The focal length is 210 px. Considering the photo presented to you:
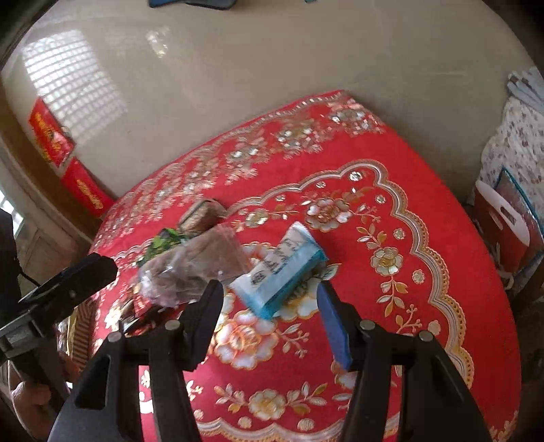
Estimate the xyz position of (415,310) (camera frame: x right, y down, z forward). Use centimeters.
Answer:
(10.9, 6.1, 12.1)

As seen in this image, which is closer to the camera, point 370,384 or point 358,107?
point 370,384

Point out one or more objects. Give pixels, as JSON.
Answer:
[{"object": "red bag", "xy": [503, 224]}]

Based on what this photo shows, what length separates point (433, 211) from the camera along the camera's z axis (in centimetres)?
15.6

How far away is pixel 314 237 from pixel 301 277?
0.05 m

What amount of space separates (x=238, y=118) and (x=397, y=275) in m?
0.49

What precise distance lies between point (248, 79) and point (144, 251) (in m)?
0.43

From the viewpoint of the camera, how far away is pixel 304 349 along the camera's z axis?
0.470 feet

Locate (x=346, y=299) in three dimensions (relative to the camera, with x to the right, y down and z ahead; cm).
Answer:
(6.1, 5.6, 15.3)

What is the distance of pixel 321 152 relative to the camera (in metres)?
0.28

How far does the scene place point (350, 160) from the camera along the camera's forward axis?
24.2 centimetres

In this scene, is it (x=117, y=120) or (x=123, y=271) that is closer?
(x=123, y=271)

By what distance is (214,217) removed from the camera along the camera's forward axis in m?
0.28

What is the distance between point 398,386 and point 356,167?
9.05 inches

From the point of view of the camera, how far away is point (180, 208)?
345mm

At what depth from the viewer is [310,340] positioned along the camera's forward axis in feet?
0.48

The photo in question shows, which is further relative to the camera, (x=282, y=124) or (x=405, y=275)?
(x=282, y=124)

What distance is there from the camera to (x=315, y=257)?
16.9 centimetres
